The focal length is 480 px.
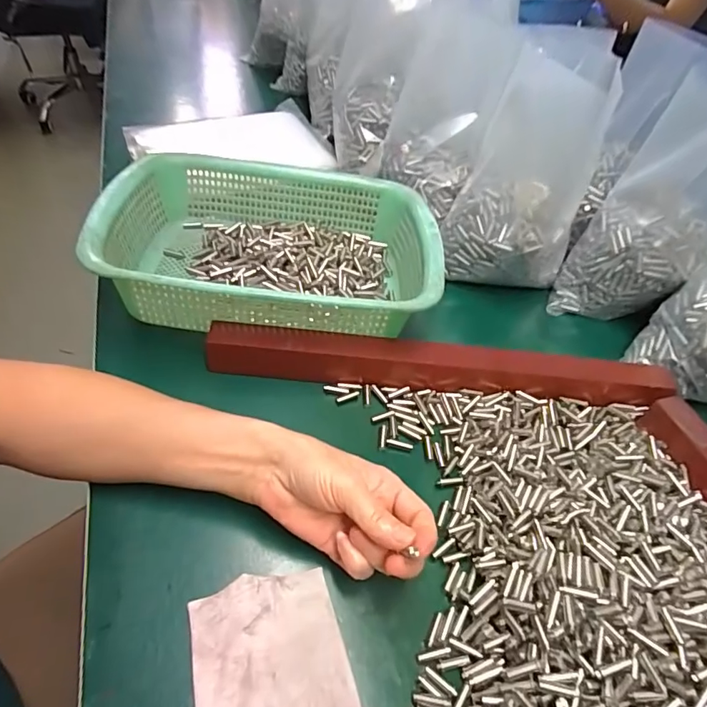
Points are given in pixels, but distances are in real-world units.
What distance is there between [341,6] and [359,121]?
16.7 cm

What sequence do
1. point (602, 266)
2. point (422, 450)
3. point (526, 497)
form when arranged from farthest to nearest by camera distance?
1. point (602, 266)
2. point (422, 450)
3. point (526, 497)

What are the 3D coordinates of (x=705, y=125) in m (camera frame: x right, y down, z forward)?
(0.290, -0.187, 0.406)

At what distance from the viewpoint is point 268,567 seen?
30.5cm

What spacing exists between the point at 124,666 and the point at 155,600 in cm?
3.5

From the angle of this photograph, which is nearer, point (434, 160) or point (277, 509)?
point (277, 509)

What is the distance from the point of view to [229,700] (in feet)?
0.84

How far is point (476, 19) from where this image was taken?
0.55 m

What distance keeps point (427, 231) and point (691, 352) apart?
0.835ft

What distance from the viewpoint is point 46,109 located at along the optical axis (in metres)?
2.10

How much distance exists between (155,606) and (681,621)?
31.5 cm

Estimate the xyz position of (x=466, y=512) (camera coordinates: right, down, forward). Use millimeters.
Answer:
(82, 116, 348)

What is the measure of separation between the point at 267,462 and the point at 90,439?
0.12 meters

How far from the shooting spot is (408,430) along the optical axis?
0.39m

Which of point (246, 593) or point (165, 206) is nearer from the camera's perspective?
point (246, 593)

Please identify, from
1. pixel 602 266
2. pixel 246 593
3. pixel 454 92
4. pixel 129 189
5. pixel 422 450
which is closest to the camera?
pixel 246 593

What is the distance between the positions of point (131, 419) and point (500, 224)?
38.1cm

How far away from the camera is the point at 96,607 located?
0.28 metres

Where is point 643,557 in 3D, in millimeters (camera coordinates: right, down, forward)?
(188, 133, 314)

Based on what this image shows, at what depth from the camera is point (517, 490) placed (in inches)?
13.86

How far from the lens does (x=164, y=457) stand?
1.006ft

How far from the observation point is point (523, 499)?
346mm

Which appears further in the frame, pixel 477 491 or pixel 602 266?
pixel 602 266
